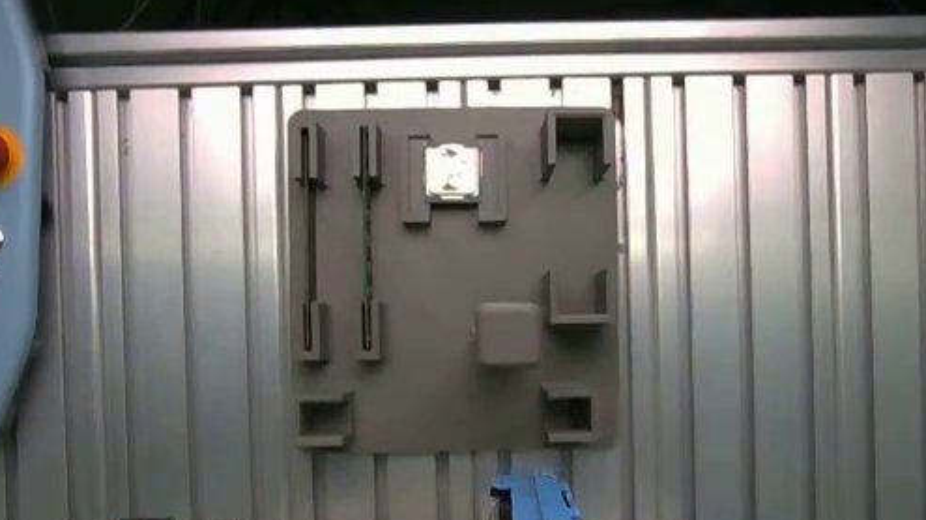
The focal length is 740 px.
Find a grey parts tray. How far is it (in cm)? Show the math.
Location: (455, 231)
Endpoints: (451, 113), (458, 449)
Span in pixels = sqrt((458 - 451)^2 + (449 - 113)^2) = 336 px
Actual span: about 21.2 cm
Distance = focal length * actual span / span in pixels = 740 * 21.2 / 336 = 46.7 cm
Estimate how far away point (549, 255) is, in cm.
46.7
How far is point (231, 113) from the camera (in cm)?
47.1
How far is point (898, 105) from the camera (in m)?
0.477
